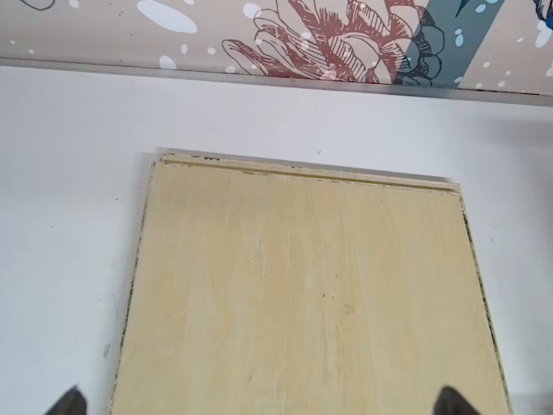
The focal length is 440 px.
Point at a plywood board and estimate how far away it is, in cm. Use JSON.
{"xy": [305, 318], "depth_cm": 34.7}
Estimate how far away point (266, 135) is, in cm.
46.3
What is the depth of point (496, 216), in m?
0.450
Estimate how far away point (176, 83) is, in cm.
48.3
